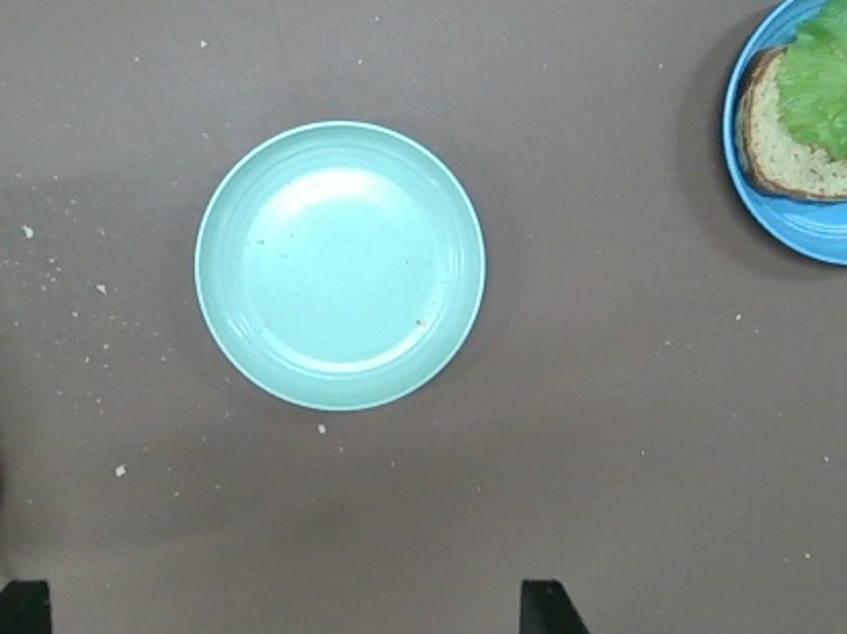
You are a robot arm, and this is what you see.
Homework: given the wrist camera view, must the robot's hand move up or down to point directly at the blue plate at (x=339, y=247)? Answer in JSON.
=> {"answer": "up"}
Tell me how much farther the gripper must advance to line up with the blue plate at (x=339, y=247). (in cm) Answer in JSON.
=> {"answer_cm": 39.8}
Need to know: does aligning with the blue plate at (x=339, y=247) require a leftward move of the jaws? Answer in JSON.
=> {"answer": false}
